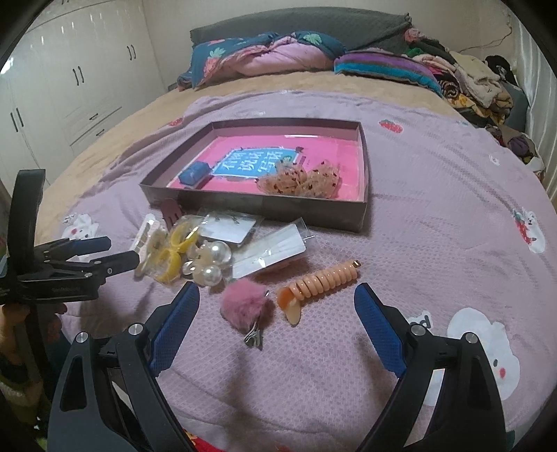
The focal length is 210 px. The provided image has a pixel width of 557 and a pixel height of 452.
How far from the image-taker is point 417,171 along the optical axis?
26.4 centimetres

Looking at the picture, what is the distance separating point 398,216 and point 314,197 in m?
0.106

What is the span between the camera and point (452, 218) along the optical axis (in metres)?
0.199

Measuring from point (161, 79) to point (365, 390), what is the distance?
10.611 feet

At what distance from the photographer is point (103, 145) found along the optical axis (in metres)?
0.717

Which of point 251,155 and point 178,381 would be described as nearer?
point 178,381

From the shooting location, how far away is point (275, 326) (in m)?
0.158

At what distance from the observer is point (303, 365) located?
134mm

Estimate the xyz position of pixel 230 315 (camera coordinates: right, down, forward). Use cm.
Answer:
(-3.5, 6.7, 15.2)

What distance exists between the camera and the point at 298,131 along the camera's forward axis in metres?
0.368

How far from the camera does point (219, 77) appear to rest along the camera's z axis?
3.546ft

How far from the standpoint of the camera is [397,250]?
7.36 inches

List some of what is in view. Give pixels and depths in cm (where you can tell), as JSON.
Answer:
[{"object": "peach spiral hair tie", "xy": [320, 282]}, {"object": "pink fluffy pompom clip", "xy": [245, 306], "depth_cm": 14.8}]

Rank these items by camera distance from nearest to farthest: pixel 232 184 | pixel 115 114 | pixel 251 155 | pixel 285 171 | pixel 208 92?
pixel 285 171 → pixel 232 184 → pixel 251 155 → pixel 208 92 → pixel 115 114

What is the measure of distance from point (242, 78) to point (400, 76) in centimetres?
92.3

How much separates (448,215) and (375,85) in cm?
81.8

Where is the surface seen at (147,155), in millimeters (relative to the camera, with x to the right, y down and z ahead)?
(-300, -169, 409)

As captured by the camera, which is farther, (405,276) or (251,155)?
(251,155)
